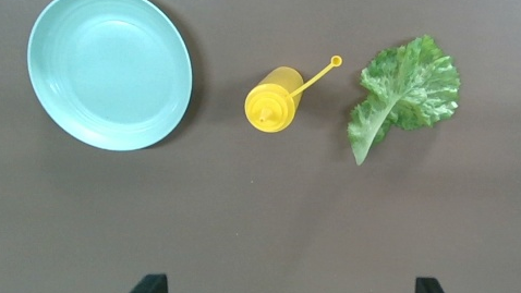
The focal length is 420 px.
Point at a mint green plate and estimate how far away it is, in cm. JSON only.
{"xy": [108, 60], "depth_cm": 52.3}
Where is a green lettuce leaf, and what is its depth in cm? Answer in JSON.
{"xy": [411, 82], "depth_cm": 51.6}
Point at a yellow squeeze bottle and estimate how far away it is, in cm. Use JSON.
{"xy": [273, 99], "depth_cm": 38.7}
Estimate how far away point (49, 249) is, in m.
0.604
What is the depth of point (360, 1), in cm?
50.6
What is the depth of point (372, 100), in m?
0.524
